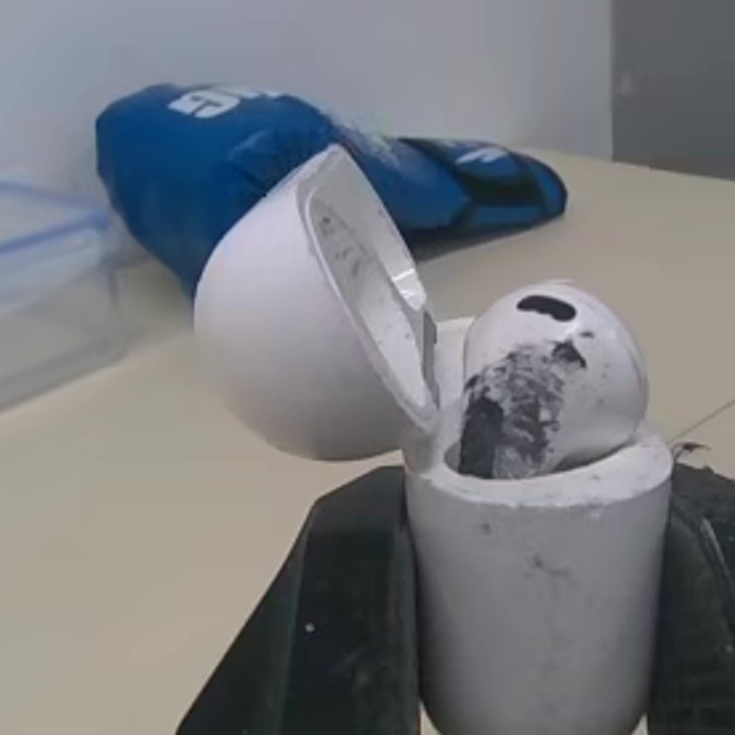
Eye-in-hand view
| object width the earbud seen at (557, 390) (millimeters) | 14 |
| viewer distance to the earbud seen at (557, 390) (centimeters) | 7.5 |
